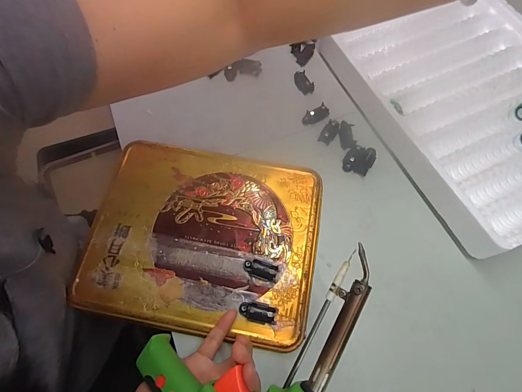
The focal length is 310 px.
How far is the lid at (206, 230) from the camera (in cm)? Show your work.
Endpoints: (90, 228), (314, 269)
Actual size ≈ 24.1 cm
Size in pixels = √((314 - 90)² + (269 - 228)²) = 228 px
Distance = focal length · actual size / size in pixels = 310 · 24.1 / 228 = 32.8 cm
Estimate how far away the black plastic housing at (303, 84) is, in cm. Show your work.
Endpoints: (296, 72), (311, 94)
Actual size ≈ 3.6 cm
Size in pixels = √((311 - 296)² + (94 - 72)²) = 27 px
Distance = focal length · actual size / size in pixels = 310 · 3.6 / 27 = 41.3 cm
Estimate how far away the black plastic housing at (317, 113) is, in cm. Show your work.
Endpoints: (302, 122), (328, 108)
Actual size ≈ 3.8 cm
Size in pixels = √((328 - 302)² + (122 - 108)²) = 30 px
Distance = focal length · actual size / size in pixels = 310 · 3.8 / 30 = 39.3 cm
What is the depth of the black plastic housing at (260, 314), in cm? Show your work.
Endpoints: (238, 307), (276, 314)
Actual size ≈ 3.7 cm
Size in pixels = √((276 - 238)² + (314 - 307)²) = 39 px
Distance = focal length · actual size / size in pixels = 310 · 3.7 / 39 = 29.4 cm
